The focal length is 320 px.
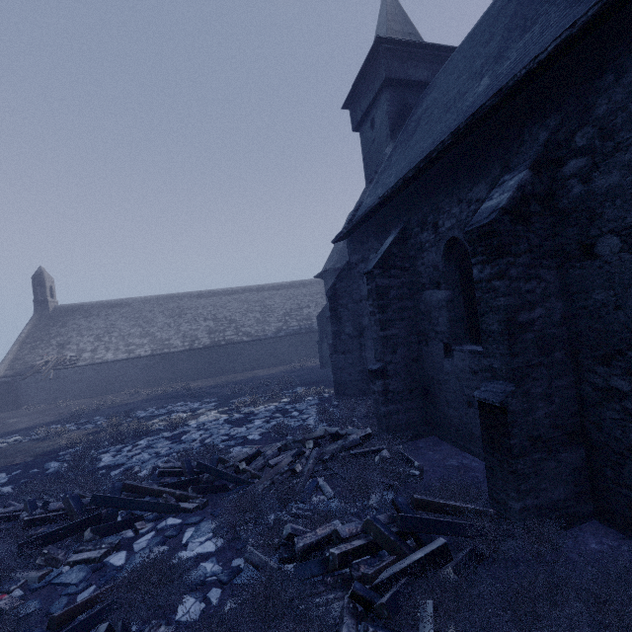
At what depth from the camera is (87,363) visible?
2733 centimetres

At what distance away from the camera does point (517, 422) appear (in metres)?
4.84

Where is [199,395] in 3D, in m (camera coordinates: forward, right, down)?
(20.89, -7.67, 5.26)

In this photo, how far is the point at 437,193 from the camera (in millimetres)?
7770

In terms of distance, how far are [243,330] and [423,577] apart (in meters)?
29.1

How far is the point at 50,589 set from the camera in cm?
525

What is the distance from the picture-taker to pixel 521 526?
15.4ft

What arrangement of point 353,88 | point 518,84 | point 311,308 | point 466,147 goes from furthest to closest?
point 311,308 → point 353,88 → point 466,147 → point 518,84

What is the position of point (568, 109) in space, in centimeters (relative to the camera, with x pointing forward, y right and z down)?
(473, 377, -309)

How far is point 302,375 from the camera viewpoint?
23.0m

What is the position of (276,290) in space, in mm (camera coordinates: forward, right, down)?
(37531, -4750, -2991)

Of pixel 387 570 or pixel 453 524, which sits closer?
pixel 387 570

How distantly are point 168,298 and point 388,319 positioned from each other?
31.8 m

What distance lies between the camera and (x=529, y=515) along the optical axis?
4.80 metres

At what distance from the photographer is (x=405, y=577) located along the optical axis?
406 cm

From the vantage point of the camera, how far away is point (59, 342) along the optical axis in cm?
2898

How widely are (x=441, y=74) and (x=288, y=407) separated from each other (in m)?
15.0

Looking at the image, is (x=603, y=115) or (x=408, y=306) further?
(x=408, y=306)

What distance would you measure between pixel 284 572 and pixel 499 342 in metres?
4.74

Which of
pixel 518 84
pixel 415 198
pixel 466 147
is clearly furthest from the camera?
pixel 415 198

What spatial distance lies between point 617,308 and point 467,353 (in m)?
3.24

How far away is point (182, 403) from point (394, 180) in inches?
648

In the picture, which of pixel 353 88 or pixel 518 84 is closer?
pixel 518 84
